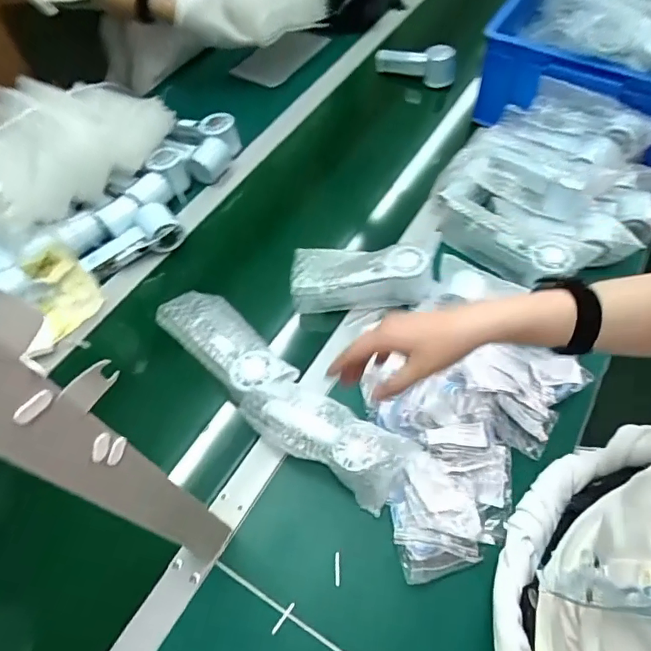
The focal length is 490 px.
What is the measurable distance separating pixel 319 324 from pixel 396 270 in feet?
0.497

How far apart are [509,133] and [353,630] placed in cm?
72.2

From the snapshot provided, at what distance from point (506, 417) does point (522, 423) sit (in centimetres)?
2.6

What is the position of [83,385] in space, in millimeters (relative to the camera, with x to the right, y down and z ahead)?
(-124, 31, 256)

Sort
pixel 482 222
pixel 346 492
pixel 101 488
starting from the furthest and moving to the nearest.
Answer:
1. pixel 482 222
2. pixel 346 492
3. pixel 101 488

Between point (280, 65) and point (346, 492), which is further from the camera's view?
point (280, 65)

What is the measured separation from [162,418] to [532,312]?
0.985 m

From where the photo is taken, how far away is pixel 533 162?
70.8cm

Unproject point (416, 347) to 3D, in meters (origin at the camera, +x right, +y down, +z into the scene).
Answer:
(0.075, 0.018, 0.396)

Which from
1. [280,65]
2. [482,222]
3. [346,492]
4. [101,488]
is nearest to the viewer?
[101,488]

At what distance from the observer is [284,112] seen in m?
1.093

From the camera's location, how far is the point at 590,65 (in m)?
0.697

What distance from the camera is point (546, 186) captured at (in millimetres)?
698

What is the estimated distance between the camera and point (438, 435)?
0.559 metres

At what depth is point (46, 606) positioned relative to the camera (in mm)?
694

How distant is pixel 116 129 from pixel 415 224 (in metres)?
0.490

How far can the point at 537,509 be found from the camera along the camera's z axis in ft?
1.641

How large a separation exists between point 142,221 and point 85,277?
0.401ft

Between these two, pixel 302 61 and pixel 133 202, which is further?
pixel 302 61

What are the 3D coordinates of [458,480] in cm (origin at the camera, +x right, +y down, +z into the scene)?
(14.9, 17.4, 54.2)

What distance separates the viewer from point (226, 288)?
1.389 m

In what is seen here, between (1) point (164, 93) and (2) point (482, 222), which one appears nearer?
(2) point (482, 222)

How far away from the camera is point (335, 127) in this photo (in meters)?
1.067
